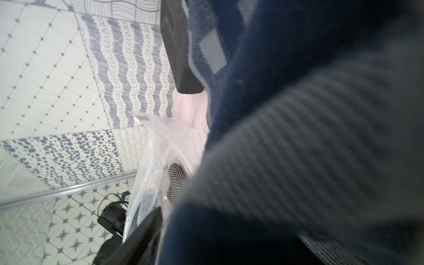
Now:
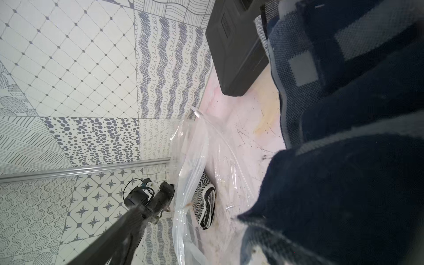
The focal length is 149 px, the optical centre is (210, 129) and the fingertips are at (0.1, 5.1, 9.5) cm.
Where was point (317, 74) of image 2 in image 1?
[225, 57]
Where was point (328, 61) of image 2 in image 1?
[230, 37]
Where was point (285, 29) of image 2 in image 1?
[195, 7]
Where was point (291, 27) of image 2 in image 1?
[201, 4]
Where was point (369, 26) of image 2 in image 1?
out of view
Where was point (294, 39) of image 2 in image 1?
[202, 17]
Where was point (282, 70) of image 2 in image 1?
[196, 56]
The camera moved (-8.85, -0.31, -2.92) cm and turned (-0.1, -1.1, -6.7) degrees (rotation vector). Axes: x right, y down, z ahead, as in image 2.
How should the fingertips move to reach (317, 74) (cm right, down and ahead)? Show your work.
In image 1: (225, 57)
Lens distortion: small
Without the rotation = (225, 57) rotated by (0.1, 1.1, 6.7) degrees = (236, 59)
Parallax in x = 236 − 317 = -81 px
Pixels from centre = 236 − 210 = 26 px
Depth = (focal length × move right − pixels from centre × move ahead) / parallax = (149 × (-8.85) − 26 × (-2.92)) / (-81) = (-1318.65 − (-75.92)) / (-81) = -1242.73 / (-81) = 15.3 cm
Right of the camera ≈ 11.1 cm
Down from the camera ≈ -5.3 cm
From the fingertips = (right, down, depth) − fingertips = (11.1, -5.3, 15.3) − (0.1, 5.1, 9.5) = (11.0, -10.4, 5.8) cm
Would closing now pinch that exact spot? no
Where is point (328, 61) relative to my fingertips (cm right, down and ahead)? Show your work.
In image 1: (230, 37)
Lens distortion: small
Without the rotation = (230, 37) rotated by (0.1, 1.1, 6.7) degrees = (244, 39)
Parallax in x = 244 − 328 = -84 px
Pixels from centre = 244 − 210 = 34 px
Depth = (focal length × move right − pixels from centre × move ahead) / parallax = (149 × (-8.85) − 34 × (-2.92)) / (-84) = (-1318.65 − (-99.28)) / (-84) = -1219.37 / (-84) = 14.5 cm
Right of the camera ≈ 11.6 cm
Down from the camera ≈ -6.2 cm
From the fingertips = (right, down, depth) − fingertips = (11.6, -6.2, 14.5) − (0.1, 5.1, 9.5) = (11.5, -11.3, 5.0) cm
Would closing now pinch that exact spot? no
